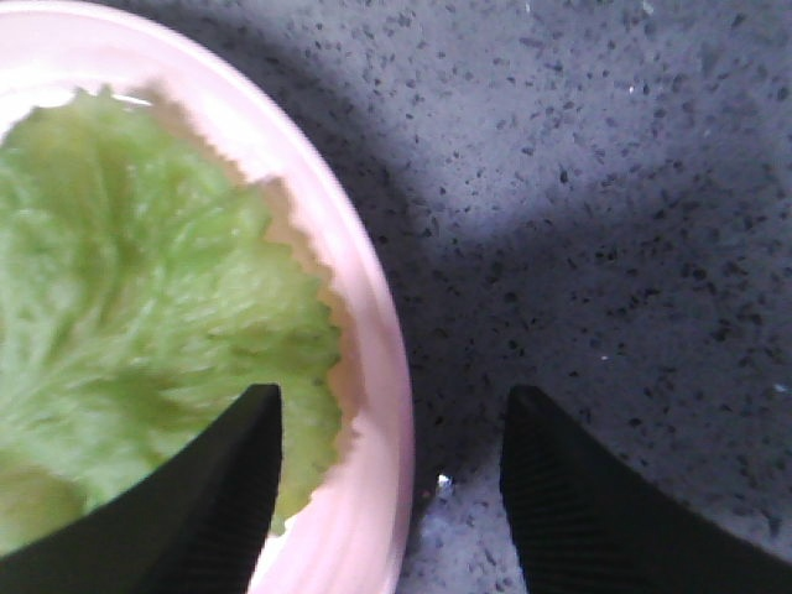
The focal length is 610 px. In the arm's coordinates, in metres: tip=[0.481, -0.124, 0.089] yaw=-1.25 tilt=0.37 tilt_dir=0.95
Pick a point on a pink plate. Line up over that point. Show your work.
Pink plate: pixel (342, 547)
Spot straight below the gripper: (405, 416)
Offset right in the image ≈ -0.015 m
Offset up in the image ≈ -0.034 m
Image right, in the arm's axes = (cos(yaw), sin(yaw)) = (cos(-1.25), sin(-1.25)) = (0.315, -0.949)
Image up, in the arm's axes = (-sin(yaw), cos(yaw)) = (0.949, 0.315)
Move = offset right * image right + offset up * image up = -0.015 * (0.315, -0.949) + (-0.034) * (0.949, 0.315) = (-0.037, 0.004) m
Target = tip + move = (0.481, -0.124) + (-0.037, 0.004) = (0.444, -0.120) m
Length of the move = sqrt((-0.037)^2 + 0.004^2) = 0.037 m
Already lined up (within 0.02 m)? 0.037 >= 0.02, so no
